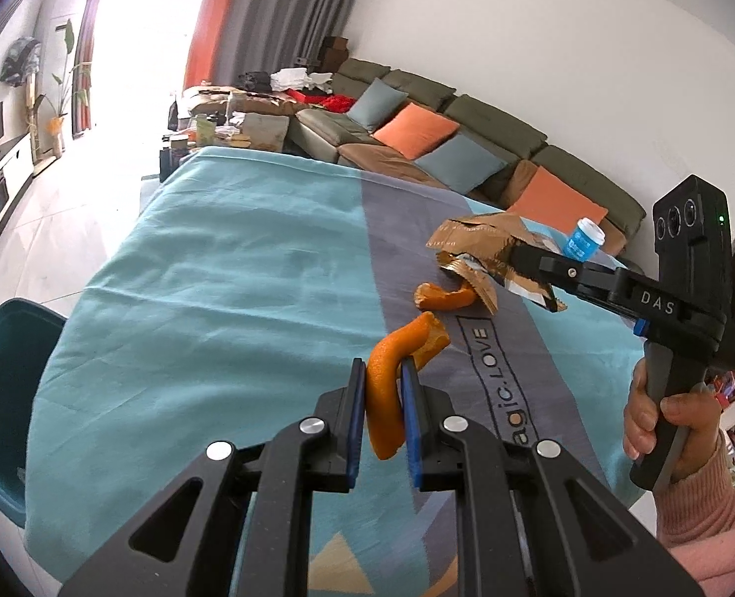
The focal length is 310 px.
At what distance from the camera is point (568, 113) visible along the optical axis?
50.24 inches

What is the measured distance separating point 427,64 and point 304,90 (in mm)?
1113

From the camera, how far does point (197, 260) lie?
19.1 cm

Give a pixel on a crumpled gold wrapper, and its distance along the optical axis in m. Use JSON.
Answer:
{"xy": [477, 244], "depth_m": 0.182}

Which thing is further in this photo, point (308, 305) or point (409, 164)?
point (409, 164)

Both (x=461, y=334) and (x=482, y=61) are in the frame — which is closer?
(x=461, y=334)

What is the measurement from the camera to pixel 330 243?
0.251m

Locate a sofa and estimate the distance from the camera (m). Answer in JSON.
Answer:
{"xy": [497, 124], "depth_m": 1.509}

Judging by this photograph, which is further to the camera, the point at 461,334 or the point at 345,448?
the point at 461,334

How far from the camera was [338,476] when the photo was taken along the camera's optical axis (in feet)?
0.214

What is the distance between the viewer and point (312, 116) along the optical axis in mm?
1844

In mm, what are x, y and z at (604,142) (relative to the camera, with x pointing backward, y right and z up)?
(-1167, 1343, 881)

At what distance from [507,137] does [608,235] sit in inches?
32.12

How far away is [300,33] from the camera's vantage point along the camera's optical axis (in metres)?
2.407

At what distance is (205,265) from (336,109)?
2.426 meters

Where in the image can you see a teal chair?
[11,391]

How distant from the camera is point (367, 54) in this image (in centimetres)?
238.1

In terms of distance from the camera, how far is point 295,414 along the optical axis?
13.8cm

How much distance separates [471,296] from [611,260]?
0.583 meters

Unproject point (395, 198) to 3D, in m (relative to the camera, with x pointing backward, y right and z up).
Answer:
(-0.347, 0.032, 0.119)
